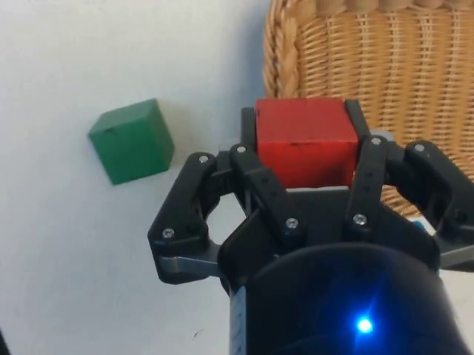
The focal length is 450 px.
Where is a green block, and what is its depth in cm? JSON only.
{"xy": [130, 138], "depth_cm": 35.5}
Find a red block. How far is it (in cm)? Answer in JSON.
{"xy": [315, 142], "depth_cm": 18.6}
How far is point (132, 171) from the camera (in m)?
0.369
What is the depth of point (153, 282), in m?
0.490
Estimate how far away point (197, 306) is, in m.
0.509
